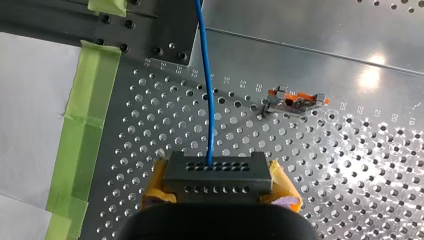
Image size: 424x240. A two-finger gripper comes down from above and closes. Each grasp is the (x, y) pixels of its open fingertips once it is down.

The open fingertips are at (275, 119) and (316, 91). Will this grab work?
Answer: Yes

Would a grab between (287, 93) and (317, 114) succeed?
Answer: No

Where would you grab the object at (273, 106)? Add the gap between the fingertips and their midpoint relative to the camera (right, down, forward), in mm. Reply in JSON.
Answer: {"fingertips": [[285, 119], [291, 78]], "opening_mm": 32, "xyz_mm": [57, -22, 228]}

